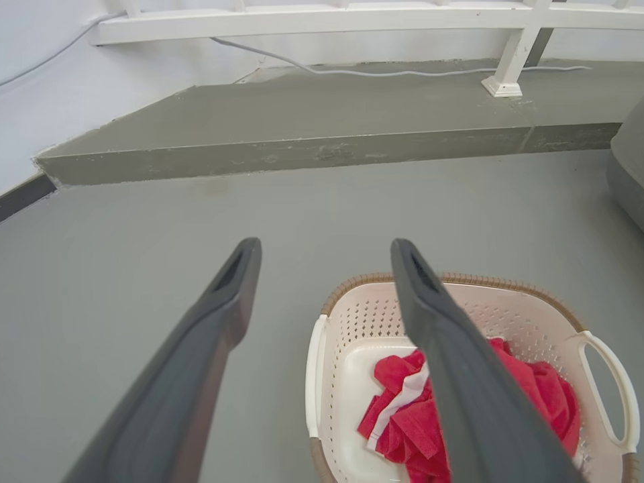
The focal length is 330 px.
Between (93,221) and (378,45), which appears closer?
(93,221)

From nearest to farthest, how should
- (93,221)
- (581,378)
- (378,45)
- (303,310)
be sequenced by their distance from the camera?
(581,378)
(303,310)
(93,221)
(378,45)

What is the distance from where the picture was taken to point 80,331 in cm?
47.8

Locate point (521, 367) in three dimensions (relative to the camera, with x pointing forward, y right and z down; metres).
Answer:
(0.354, 0.212, 0.134)

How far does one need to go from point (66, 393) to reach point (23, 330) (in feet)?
0.454

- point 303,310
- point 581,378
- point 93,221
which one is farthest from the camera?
point 93,221

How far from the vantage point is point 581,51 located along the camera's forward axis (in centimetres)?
89.1

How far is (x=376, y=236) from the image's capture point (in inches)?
23.13

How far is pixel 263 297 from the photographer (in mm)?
516

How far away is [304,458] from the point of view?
39.4cm

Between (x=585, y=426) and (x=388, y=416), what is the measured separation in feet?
0.654

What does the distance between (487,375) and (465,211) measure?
610 mm

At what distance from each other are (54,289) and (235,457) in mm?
400

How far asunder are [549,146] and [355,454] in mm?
735

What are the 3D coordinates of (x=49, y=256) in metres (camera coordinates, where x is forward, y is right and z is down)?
(0.557, -0.481, 0.027)

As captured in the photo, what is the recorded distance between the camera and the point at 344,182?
67.2 centimetres

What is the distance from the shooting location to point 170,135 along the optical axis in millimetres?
651

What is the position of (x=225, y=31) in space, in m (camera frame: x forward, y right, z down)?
(0.586, -0.179, -0.391)

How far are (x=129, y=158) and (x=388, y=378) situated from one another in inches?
24.08

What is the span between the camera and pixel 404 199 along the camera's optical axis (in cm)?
64.4

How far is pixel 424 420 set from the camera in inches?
14.47

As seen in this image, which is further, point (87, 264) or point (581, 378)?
point (87, 264)
